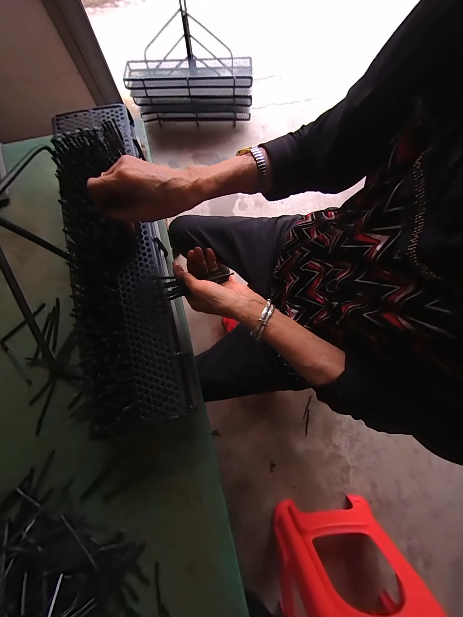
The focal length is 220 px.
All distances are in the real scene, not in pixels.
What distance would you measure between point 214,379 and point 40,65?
1746 mm

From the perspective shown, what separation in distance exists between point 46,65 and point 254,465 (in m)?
2.143

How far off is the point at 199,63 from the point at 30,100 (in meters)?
0.959

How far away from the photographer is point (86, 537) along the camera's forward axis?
14.10 inches

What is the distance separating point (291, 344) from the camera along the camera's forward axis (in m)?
0.299

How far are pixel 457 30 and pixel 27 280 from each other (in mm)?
675

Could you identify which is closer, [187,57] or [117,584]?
[117,584]

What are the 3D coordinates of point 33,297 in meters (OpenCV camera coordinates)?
(-0.404, -0.023, 0.447)

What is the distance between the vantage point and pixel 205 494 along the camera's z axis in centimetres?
38.2

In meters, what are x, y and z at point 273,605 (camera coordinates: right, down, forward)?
(0.152, 1.071, 0.787)

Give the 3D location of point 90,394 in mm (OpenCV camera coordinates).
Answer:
(-193, 118, 300)

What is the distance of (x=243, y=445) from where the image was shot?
90.1 cm

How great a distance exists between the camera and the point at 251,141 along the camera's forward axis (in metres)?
1.319

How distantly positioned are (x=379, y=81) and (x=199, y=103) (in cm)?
136.8

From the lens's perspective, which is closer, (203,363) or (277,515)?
(203,363)

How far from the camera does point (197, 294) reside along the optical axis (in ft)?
1.026

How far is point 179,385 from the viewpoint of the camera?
1.087 ft

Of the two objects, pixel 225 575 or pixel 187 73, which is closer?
pixel 225 575

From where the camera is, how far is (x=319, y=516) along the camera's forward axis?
786 mm

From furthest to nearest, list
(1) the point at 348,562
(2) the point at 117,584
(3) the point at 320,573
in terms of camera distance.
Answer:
(1) the point at 348,562
(3) the point at 320,573
(2) the point at 117,584

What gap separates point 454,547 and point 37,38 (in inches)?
109.80

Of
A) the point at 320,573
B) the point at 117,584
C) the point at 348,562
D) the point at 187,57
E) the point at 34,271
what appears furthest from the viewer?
the point at 187,57

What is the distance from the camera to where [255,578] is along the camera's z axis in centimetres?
81.8
